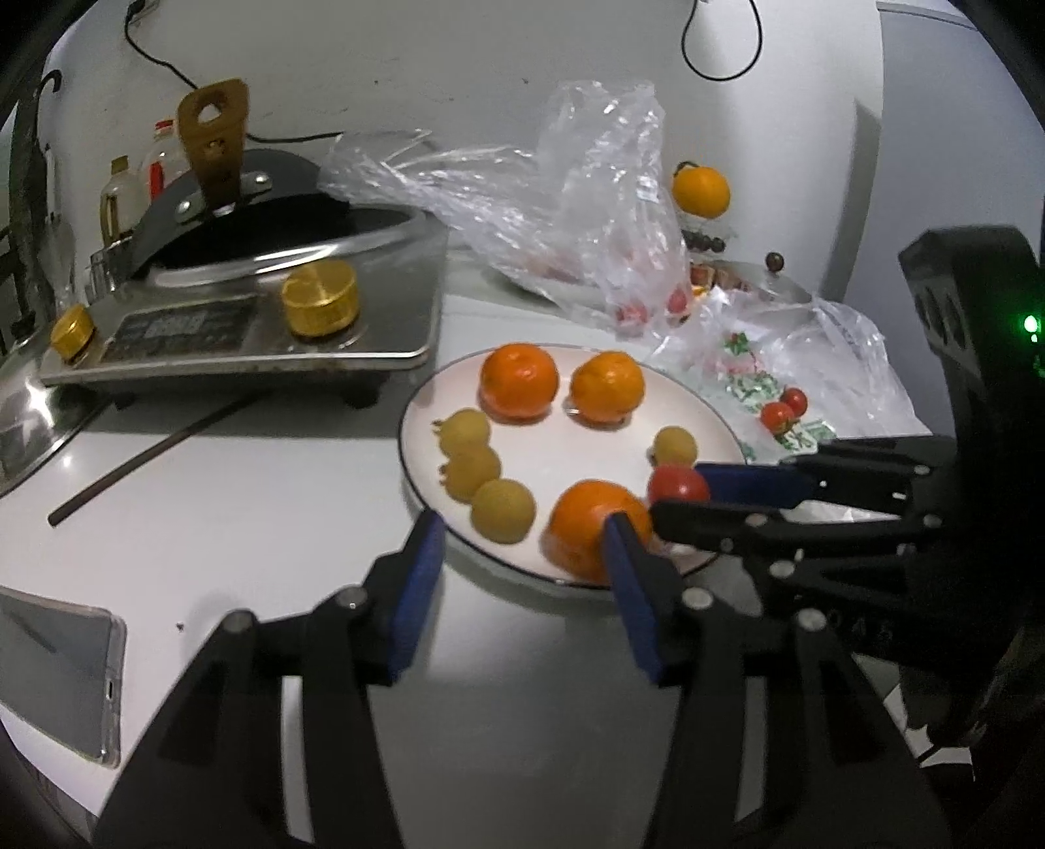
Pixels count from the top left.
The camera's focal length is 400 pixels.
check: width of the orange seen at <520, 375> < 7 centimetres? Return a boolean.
True

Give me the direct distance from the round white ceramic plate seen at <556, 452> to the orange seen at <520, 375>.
4.5 centimetres.

